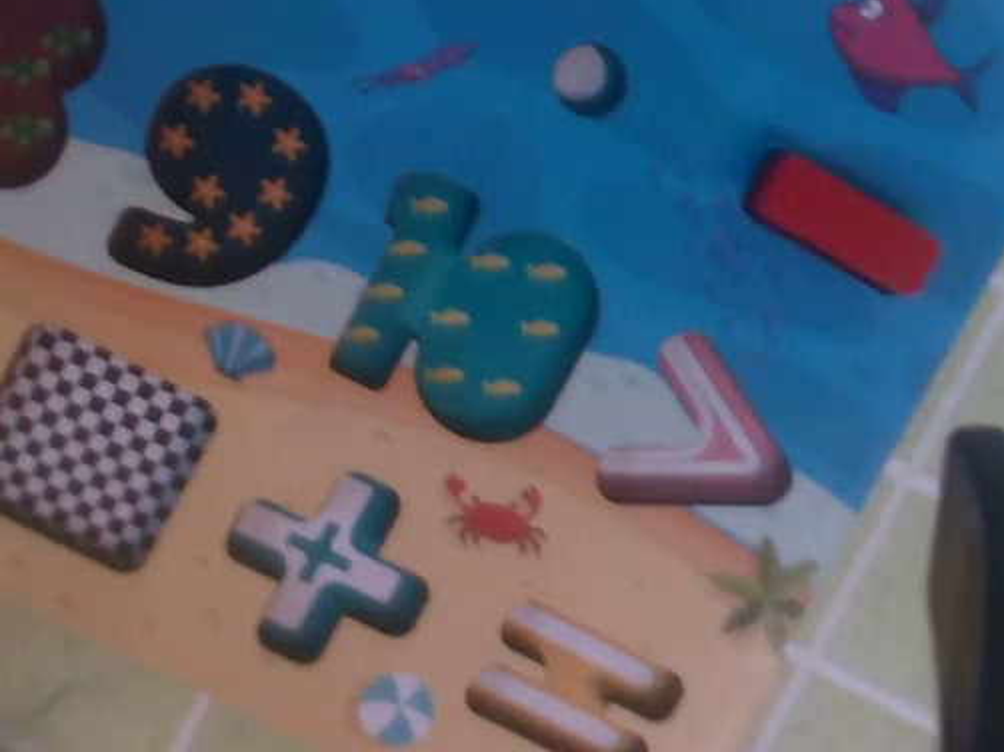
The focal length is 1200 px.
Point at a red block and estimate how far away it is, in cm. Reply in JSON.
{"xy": [803, 201], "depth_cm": 22.0}
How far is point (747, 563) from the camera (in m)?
0.231
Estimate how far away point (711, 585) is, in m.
0.231
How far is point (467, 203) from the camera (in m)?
0.220
